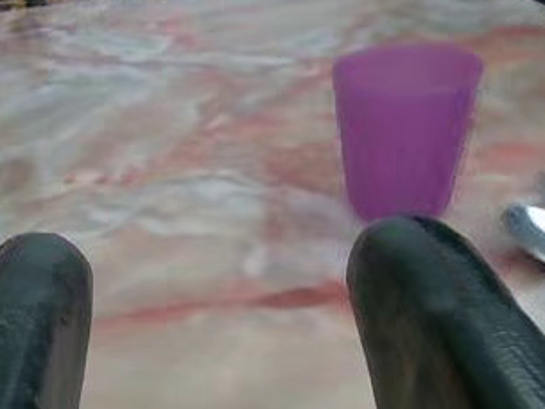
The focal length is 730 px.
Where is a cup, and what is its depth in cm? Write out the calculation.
Pixel: (400, 117)
Edges: (340, 134), (467, 127)
Size in the image = sqrt((467 - 340)^2 + (134 - 127)^2) = 127 px
Physical size ≈ 6.2 cm
Distance = focal length * physical size / size in the image = 730 * 6.2 / 127 = 35.6 cm
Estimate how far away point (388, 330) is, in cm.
9.3
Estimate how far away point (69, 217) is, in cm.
44.4
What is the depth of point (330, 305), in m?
0.34
